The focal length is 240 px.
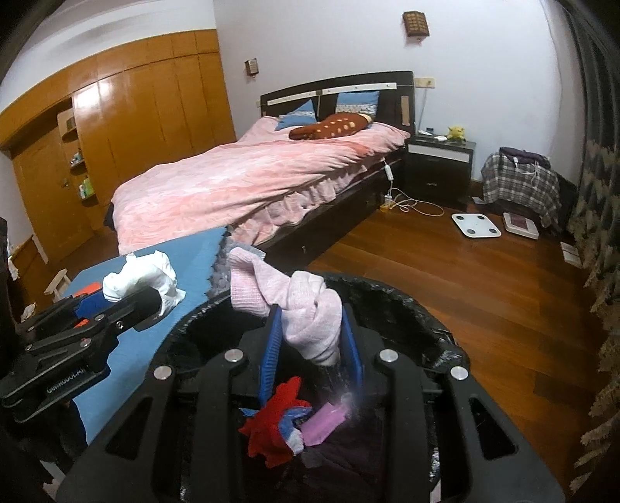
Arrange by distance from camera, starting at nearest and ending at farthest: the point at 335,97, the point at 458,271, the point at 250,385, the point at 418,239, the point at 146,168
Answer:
the point at 250,385
the point at 458,271
the point at 418,239
the point at 335,97
the point at 146,168

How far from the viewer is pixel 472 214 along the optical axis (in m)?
1.360

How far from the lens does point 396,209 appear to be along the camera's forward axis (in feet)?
5.143

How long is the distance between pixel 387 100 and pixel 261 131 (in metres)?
1.290

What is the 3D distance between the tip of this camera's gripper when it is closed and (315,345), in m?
0.017

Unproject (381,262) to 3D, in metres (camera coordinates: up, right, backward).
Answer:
(-0.042, 0.347, -1.135)

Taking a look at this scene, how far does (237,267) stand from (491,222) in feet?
5.558

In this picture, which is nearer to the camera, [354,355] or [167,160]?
[354,355]

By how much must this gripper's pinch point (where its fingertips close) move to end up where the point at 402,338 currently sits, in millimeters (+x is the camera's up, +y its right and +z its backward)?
(-66, 109, -132)

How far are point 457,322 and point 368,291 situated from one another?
0.711 meters

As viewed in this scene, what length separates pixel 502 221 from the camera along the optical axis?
1.253 meters

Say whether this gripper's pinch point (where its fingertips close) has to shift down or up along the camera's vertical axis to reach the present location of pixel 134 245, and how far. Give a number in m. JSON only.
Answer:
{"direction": "up", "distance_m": 0.064}

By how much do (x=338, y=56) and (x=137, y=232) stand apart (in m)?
2.243

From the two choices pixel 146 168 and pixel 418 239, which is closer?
pixel 418 239

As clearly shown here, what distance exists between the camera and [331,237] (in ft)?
4.200

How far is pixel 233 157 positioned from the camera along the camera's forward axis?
1367 mm

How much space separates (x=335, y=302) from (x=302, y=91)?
8.718 ft

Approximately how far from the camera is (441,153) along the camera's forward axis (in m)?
1.319

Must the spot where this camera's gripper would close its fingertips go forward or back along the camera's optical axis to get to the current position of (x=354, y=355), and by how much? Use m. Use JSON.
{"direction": "back", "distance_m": 0.044}

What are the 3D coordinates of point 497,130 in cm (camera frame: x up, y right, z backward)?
(92.5, 139.2, -117.6)

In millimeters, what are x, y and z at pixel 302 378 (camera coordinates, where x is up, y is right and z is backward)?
(-190, -13, -330)

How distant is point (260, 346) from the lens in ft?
0.293

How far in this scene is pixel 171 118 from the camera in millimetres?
2431

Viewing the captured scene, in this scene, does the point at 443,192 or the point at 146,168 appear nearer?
the point at 443,192

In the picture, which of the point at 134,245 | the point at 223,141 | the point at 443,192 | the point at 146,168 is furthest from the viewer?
the point at 223,141

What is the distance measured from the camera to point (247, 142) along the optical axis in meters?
2.008

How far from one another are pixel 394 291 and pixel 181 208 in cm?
75.5
